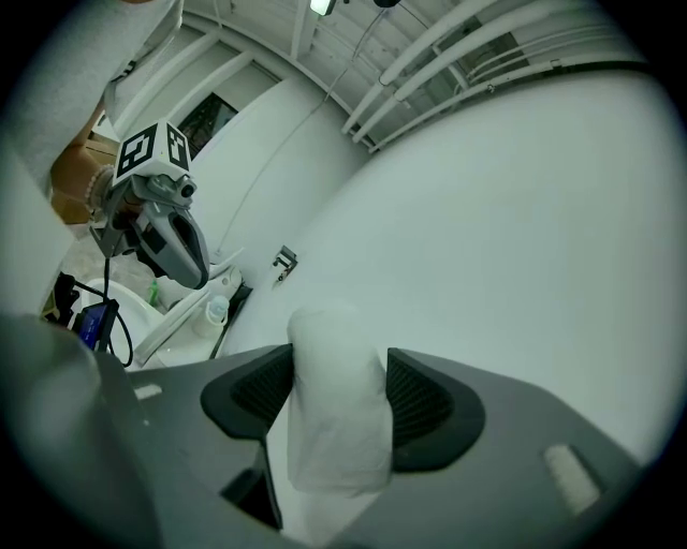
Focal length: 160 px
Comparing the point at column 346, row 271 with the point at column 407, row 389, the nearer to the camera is the point at column 407, row 389.
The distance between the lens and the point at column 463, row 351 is 117mm.
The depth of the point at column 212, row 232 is 1441mm.
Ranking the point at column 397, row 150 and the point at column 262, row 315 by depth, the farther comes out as the point at column 397, row 150.
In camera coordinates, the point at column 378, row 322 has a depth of 213mm.
